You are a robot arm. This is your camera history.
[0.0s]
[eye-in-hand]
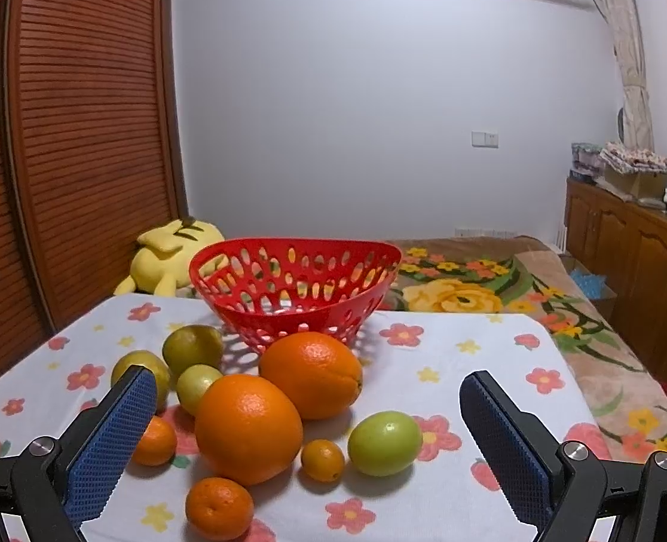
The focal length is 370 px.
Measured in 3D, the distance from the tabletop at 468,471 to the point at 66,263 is 1032 millimeters.
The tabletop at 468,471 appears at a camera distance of 247 millimeters.
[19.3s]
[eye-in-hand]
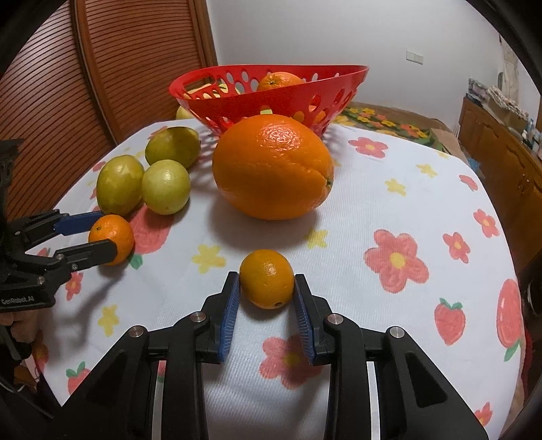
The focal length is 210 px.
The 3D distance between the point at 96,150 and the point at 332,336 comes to 950 millimeters.
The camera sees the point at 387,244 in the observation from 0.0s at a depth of 454 millimeters.
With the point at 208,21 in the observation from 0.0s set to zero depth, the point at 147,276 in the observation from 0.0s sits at -872 millimeters.
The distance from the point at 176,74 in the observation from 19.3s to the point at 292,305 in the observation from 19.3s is 1176 millimeters.
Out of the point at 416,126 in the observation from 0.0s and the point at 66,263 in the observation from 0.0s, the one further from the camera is the point at 416,126 in the observation from 0.0s.
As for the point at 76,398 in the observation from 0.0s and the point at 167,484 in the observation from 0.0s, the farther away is the point at 76,398 in the observation from 0.0s.
